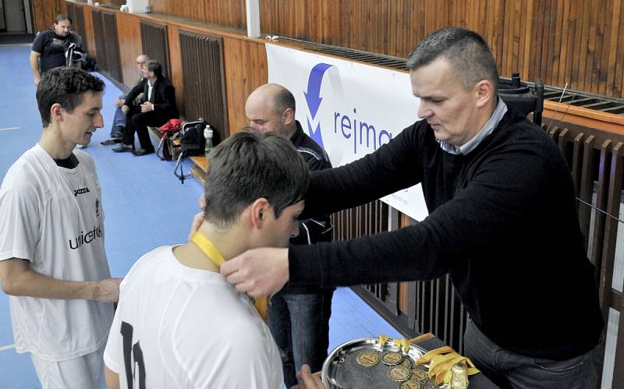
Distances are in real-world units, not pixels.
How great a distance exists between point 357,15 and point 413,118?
6.61 ft

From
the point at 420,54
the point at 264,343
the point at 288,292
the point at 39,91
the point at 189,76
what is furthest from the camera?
the point at 189,76

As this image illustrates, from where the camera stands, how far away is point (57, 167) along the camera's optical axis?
272 cm

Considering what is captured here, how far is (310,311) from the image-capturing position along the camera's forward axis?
331 centimetres

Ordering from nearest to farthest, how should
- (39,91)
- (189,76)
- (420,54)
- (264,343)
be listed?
(264,343) < (420,54) < (39,91) < (189,76)

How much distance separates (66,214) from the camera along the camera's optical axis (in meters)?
2.71

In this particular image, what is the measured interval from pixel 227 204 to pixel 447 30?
2.76 feet

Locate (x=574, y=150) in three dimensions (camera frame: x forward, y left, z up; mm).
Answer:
(2906, -1257, 209)

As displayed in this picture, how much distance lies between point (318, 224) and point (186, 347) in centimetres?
187

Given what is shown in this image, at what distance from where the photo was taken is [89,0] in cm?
1831

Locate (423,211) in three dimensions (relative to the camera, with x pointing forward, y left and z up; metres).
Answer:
(3.92, -0.72, -0.11)

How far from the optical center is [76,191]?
2807 millimetres

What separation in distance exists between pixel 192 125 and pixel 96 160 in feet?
5.73

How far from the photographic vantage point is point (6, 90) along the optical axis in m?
15.7

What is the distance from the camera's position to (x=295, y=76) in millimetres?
5488

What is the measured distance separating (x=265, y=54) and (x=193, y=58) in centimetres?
287

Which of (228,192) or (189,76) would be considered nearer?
(228,192)

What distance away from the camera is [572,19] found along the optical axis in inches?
133

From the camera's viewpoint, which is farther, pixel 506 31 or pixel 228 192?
pixel 506 31

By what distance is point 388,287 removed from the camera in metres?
4.79

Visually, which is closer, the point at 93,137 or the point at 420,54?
the point at 420,54

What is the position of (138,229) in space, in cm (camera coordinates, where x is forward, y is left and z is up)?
(663, 190, -38)

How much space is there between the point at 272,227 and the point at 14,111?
13.1 metres
